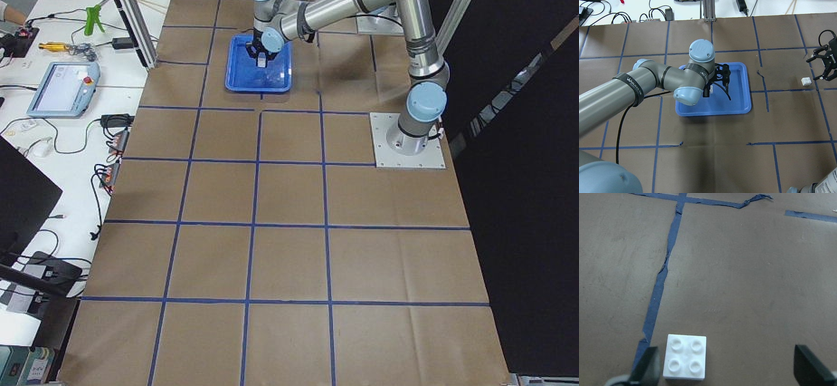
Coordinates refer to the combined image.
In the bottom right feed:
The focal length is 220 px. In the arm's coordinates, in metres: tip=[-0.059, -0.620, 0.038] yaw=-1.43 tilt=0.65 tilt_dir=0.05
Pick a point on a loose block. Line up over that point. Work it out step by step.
Loose block: pixel (685, 357)
Where the gripper would land: (720, 362)
Gap right in the picture ≈ -0.029 m
Gap up in the picture ≈ 0.000 m
Picture right, in the arm's axes = (cos(yaw), sin(yaw)) = (cos(-1.43), sin(-1.43)) = (0.140, -0.990)
Picture up, in the arm's axes = (-sin(yaw), cos(yaw)) = (0.990, 0.140)
Move = gap right × picture right + gap up × picture up = -0.029 × (0.140, -0.990) + 0.000 × (0.990, 0.140) = (-0.004, 0.029) m
Goal = tip + move = (-0.059, -0.620) + (-0.004, 0.029) = (-0.063, -0.591) m
Length of the move = √((-0.004)² + 0.029²) = 0.029 m
Already lined up (within 0.02 m)? 0.029 ≥ 0.02, so no
